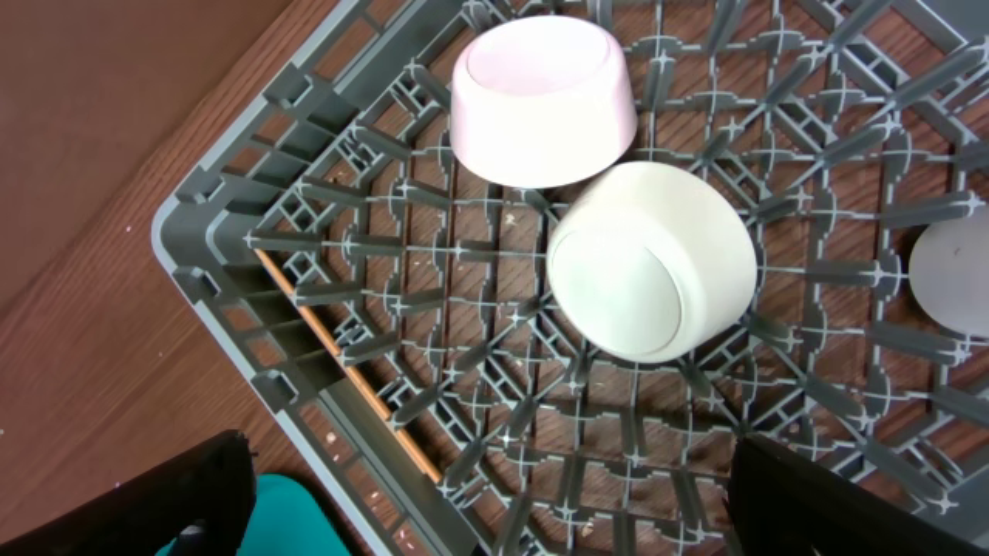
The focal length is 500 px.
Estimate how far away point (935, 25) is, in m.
0.313
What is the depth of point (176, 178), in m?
0.467
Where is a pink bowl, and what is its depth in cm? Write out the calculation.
Pixel: (544, 105)
Opposite edges: (453, 101), (632, 101)
Size in the image = 632 - 453 = 179 px
Actual size: about 10.1 cm
Depth = focal length * actual size / size in the image = 500 * 10.1 / 179 = 28.2 cm
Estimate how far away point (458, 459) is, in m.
0.373
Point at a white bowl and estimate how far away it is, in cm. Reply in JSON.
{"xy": [651, 254], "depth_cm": 24.8}
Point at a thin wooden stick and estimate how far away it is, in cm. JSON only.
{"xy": [413, 450], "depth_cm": 38.5}
